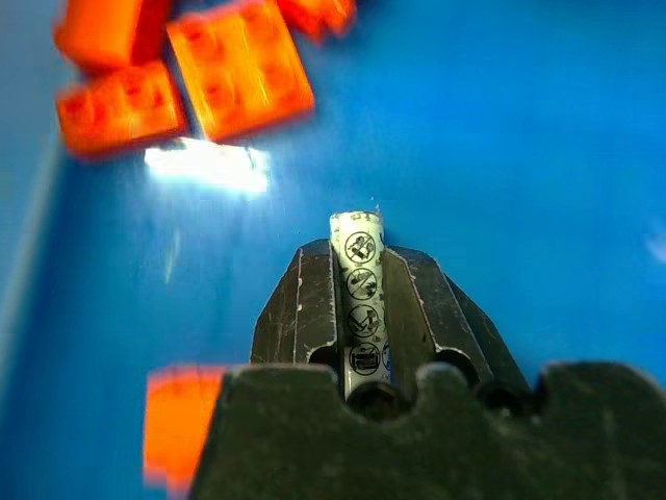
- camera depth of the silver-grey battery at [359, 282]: 10.5 centimeters
